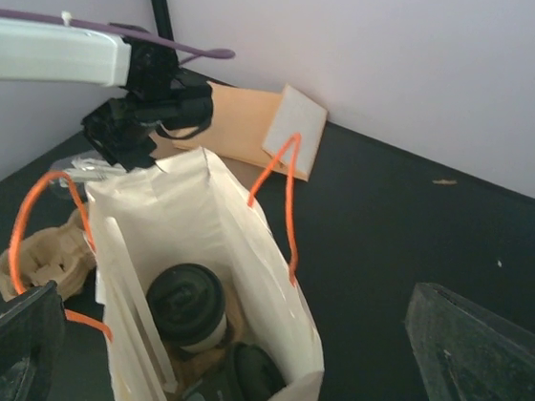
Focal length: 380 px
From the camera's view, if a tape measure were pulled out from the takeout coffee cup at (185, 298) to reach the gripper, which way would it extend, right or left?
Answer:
Right.
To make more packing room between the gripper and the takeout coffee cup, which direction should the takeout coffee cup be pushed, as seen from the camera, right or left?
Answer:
Left.
